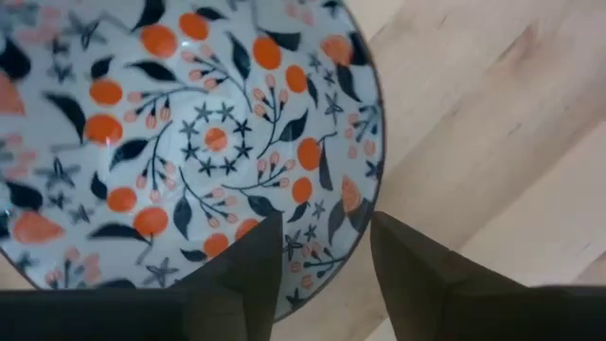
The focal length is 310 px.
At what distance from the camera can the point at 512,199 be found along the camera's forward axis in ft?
0.44

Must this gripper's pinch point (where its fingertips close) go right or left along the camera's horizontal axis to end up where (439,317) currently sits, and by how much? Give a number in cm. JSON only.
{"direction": "right", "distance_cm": 1.9}

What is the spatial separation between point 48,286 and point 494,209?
16.7 cm

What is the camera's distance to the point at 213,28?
0.330 feet

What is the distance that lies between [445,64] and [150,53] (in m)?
0.12

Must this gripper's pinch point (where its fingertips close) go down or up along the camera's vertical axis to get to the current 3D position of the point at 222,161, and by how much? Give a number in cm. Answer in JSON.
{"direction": "up", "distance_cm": 2.4}

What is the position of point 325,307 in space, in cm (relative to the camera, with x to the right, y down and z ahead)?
(1.1, 6.2, 14.2)

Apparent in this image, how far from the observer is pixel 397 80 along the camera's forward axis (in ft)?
0.44

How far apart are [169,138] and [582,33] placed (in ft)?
0.58

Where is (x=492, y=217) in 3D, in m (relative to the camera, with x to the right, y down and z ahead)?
(0.084, 0.019, 0.134)

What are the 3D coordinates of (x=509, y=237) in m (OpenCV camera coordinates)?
(0.092, 0.028, 0.134)

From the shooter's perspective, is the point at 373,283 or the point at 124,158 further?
the point at 373,283

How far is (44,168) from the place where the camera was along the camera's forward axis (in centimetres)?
10.2

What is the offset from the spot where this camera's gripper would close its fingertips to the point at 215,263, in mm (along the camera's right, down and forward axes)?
(-29, 1, -43)

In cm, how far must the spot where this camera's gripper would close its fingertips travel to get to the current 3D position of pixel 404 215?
4.5

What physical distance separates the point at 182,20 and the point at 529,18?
139 millimetres

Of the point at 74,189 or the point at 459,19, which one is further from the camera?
the point at 459,19

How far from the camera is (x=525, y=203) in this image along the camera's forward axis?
13.3 centimetres

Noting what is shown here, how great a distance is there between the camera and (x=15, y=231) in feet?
0.30

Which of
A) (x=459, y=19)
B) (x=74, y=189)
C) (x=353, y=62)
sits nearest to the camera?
(x=353, y=62)

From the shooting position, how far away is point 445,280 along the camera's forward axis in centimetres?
6.3

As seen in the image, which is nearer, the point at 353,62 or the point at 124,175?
the point at 353,62

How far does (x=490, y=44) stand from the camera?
0.13 meters

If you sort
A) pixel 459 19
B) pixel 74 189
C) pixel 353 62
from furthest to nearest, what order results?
pixel 459 19
pixel 74 189
pixel 353 62

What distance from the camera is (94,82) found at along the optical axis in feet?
0.35

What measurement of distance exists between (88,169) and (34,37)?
44mm

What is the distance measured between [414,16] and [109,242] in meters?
0.15
